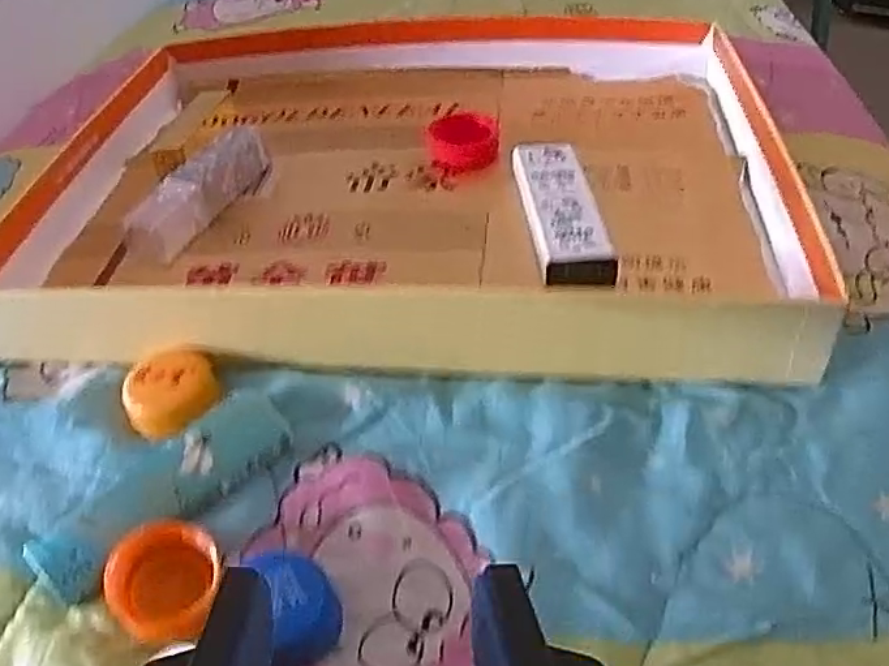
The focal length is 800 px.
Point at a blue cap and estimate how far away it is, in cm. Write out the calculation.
Location: (293, 604)
Opposite edges: (280, 552), (316, 663)
Apparent span = √((316 − 280)² + (663 − 552)²) = 117 px
Physical span ≈ 2.8 cm
Depth = focal length × physical span / apparent span = 800 × 2.8 / 117 = 19.1 cm
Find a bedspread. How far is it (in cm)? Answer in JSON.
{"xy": [777, 515], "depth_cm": 19.1}
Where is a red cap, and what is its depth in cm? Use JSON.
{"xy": [463, 141], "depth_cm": 33.5}
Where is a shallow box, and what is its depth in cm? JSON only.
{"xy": [386, 338], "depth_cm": 23.6}
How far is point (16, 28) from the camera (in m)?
0.457
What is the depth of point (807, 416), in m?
0.212
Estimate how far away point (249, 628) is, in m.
0.105
